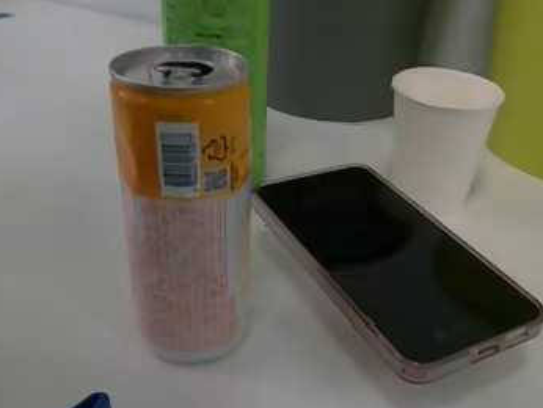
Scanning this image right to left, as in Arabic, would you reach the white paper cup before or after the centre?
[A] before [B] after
[A] before
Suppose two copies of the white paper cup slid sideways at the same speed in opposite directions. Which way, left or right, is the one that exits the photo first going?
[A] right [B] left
[A] right
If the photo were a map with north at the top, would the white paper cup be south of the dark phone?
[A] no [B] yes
[A] no
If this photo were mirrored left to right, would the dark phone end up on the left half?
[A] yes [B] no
[A] yes
